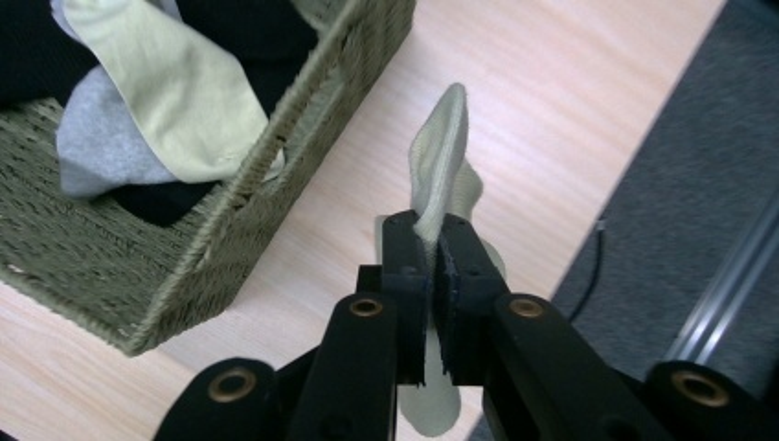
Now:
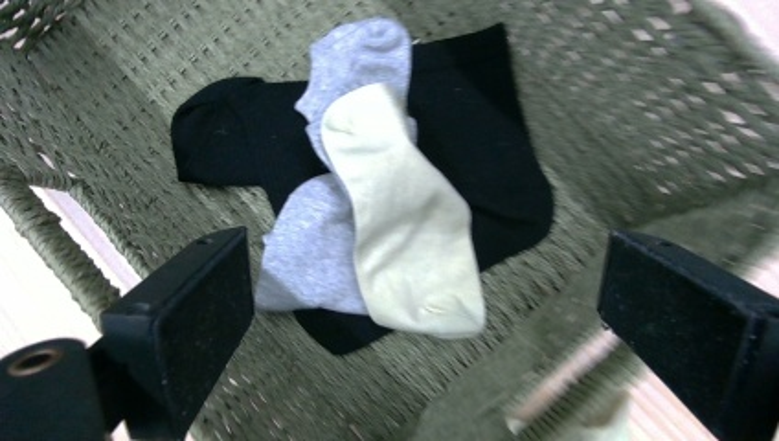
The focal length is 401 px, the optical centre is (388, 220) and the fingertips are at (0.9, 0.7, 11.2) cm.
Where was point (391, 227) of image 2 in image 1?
[159, 86]
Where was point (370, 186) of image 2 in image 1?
[113, 43]
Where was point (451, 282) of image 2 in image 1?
[245, 132]
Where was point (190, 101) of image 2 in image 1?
out of view
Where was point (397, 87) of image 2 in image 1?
out of view
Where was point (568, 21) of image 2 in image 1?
out of view
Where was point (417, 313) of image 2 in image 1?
[215, 161]
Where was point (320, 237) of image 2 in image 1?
[103, 115]
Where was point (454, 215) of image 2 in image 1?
[224, 68]
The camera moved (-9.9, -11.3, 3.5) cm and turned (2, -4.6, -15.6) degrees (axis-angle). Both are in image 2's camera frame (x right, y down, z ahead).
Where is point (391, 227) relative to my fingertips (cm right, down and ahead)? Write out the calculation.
Match in image 1: (159, 86)
Lens distortion: small
Corrected for the turn = (159, 86) rotated by (-2, 4.6, 15.6) degrees = (242, 56)
Shift in y = 56 − 227 = -171 px
Pixels from centre = 56 − 220 = -164 px
Depth = (focal length × move down − pixels from centre × move ahead) / shift = (401 × (-11.3) − (-164) × 3.5) / (-171) = (-4531.3 − (-574)) / (-171) = -3957.3 / (-171) = 23.1 cm
Right of the camera = (x − centre x) × depth / focal length = (391 − 388) × 23.1 / 401 = 0.2 cm
Down from the camera = (y − centre y) × depth / focal length = (227 − 220) × 23.1 / 401 = 0.4 cm
Offset = (right, down, depth) − fingertips = (0.2, 0.4, 23.1) − (0.9, 0.7, 11.2) = (-0.7, -0.3, 11.9) cm
If I closed now, would that point be between the fingertips? no
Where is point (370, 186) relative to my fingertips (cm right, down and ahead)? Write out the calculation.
Match in image 1: (113, 43)
Lens distortion: small
Corrected for the turn = (113, 43) rotated by (-2, 4.6, 15.6) degrees = (213, 8)
Shift in y = 8 − 186 = -178 px
Pixels from centre = 8 − 220 = -212 px
Depth = (focal length × move down − pixels from centre × move ahead) / shift = (401 × (-11.3) − (-212) × 3.5) / (-178) = (-4531.3 − (-742)) / (-178) = -3789.3 / (-178) = 21.3 cm
Right of the camera = (x − centre x) × depth / focal length = (370 − 388) × 21.3 / 401 = -1.0 cm
Down from the camera = (y − centre y) × depth / focal length = (186 − 220) × 21.3 / 401 = -1.8 cm
Offset = (right, down, depth) − fingertips = (-1.0, -1.8, 21.3) − (0.9, 0.7, 11.2) = (-1.9, -2.5, 10.1) cm
If I closed now, would that point be between the fingertips? no
